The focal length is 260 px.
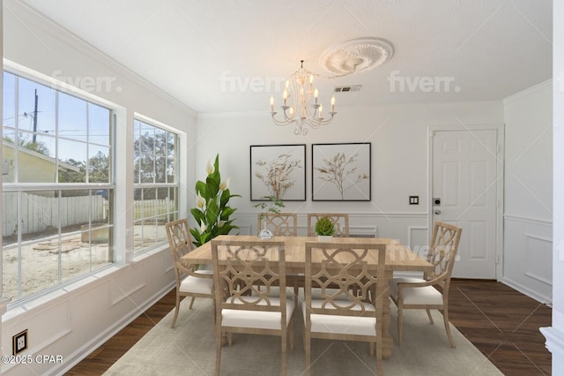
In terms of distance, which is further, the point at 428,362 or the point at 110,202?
the point at 110,202

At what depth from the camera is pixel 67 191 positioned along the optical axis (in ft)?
6.87

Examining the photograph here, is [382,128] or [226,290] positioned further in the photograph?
[382,128]

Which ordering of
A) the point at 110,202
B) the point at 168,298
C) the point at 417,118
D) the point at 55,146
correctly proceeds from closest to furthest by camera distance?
the point at 55,146, the point at 110,202, the point at 168,298, the point at 417,118

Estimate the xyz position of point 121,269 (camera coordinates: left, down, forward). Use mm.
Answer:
(1524, 773, 2496)

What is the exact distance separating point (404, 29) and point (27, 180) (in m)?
2.82

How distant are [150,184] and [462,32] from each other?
10.9ft

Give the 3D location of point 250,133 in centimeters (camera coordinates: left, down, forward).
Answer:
(48, -83, 405)

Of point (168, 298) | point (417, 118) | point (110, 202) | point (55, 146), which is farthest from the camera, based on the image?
point (417, 118)

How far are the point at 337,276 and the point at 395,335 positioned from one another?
3.84 feet

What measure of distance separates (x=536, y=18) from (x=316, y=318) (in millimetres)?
2513

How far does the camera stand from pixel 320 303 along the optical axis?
186 cm

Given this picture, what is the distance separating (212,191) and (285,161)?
1.14m

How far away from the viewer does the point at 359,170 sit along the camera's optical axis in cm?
381

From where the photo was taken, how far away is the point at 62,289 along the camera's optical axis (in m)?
1.99

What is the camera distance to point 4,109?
1634 millimetres

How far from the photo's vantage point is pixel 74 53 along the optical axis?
6.66ft

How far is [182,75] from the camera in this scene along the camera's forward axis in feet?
8.83

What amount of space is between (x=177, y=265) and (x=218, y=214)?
3.91 feet

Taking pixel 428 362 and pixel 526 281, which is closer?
pixel 428 362

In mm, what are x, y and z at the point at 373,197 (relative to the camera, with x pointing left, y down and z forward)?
(-1326, 135, 3828)

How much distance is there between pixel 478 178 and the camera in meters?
3.64

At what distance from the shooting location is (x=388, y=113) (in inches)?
149
